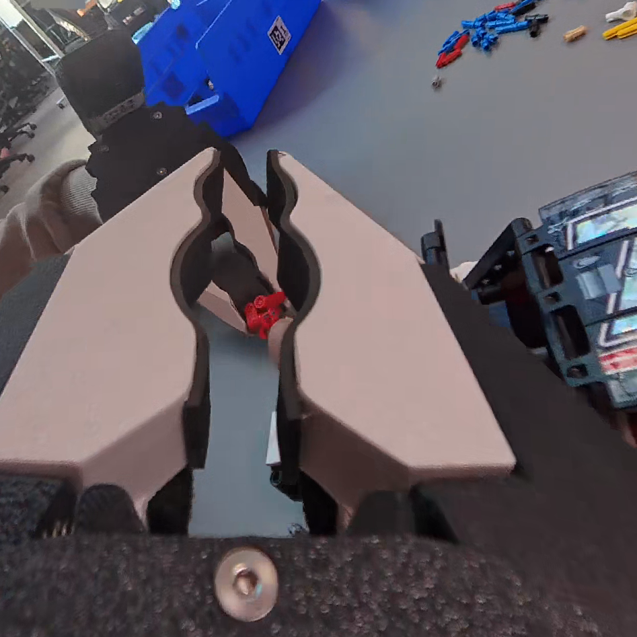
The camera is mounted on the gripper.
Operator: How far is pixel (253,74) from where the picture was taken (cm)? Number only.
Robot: 52.3
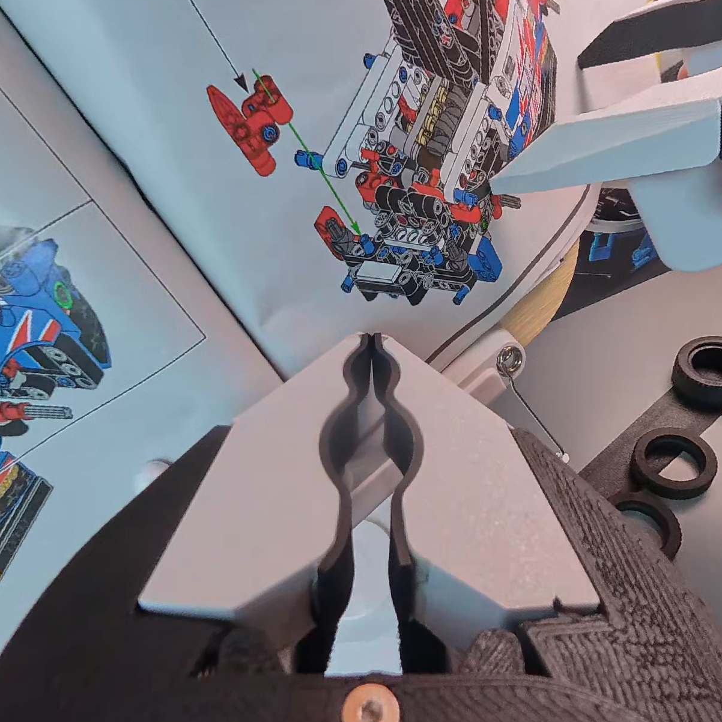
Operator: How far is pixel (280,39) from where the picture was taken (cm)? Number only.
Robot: 12.5
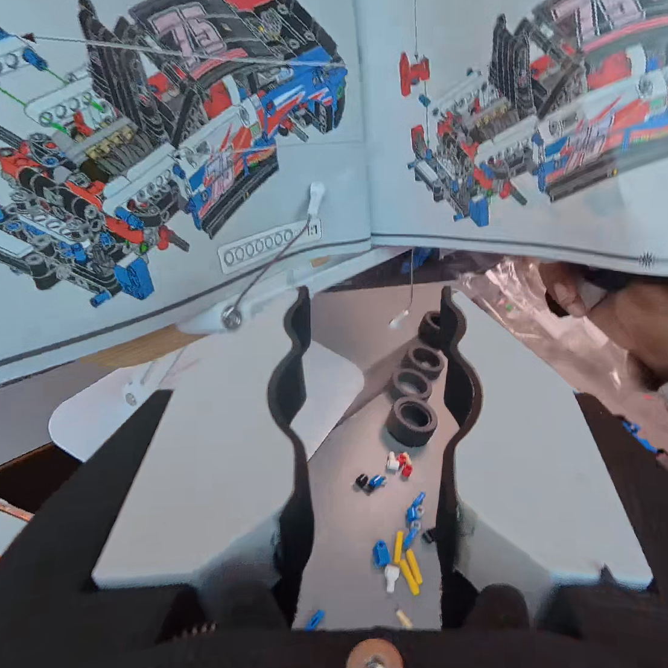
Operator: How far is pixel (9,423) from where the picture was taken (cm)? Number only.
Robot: 35.1
